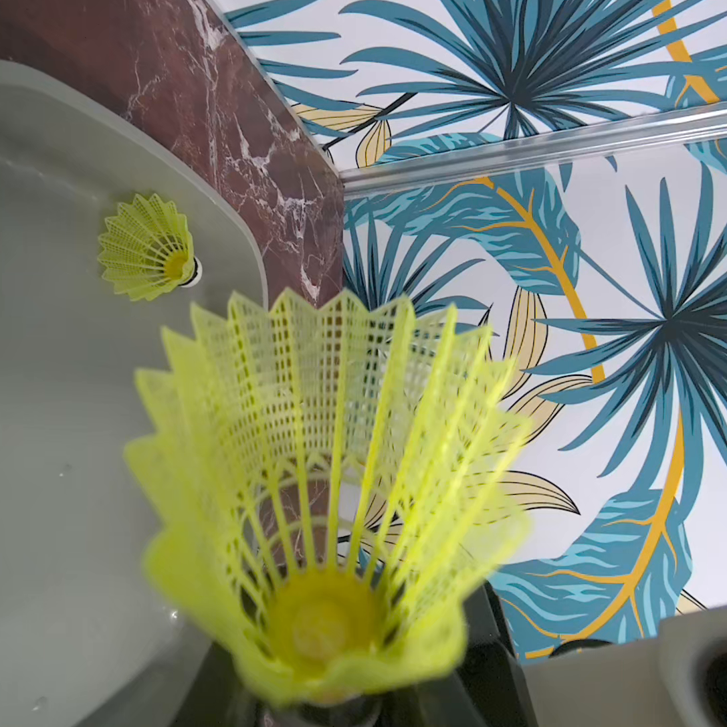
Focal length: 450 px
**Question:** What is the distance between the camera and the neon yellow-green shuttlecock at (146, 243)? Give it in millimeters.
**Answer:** about 314 mm

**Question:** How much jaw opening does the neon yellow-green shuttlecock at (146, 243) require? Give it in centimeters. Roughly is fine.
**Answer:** about 6 cm

